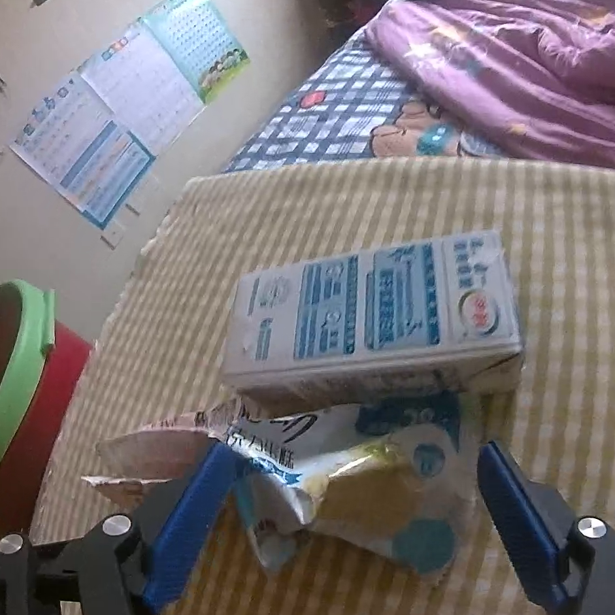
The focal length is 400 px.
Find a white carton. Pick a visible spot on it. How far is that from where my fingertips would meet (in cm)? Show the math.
Where the fingertips would meet: pixel (355, 455), depth ≈ 12.9 cm
White carton: pixel (415, 317), depth ≈ 13.6 cm
Forward = object depth − fingertip depth = 13.6 − 12.9 = 0.7 cm
Right of the fingertips ≈ 2.1 cm
Down from the fingertips ≈ -4.5 cm
Total distance = √(forward² + right² + down²) = √(0.7² + 2.1² + (-4.5)²) = 5.0 cm
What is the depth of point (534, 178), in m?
0.189
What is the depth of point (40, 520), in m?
0.212
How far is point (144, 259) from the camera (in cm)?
28.1
